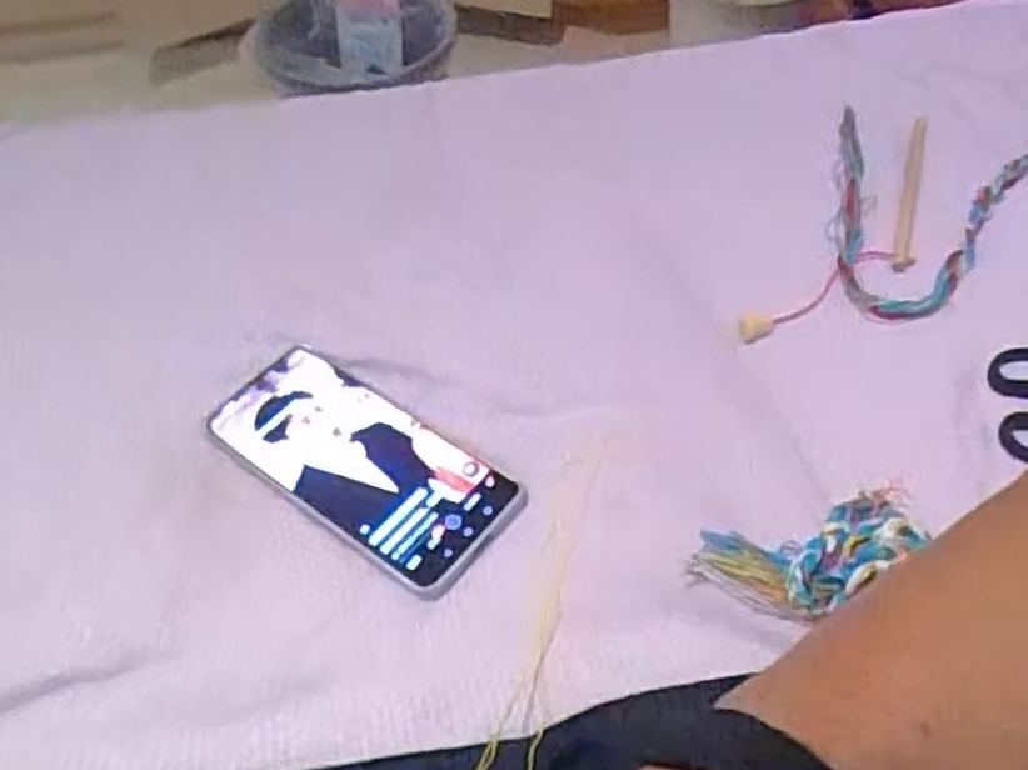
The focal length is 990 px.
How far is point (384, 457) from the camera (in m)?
0.50
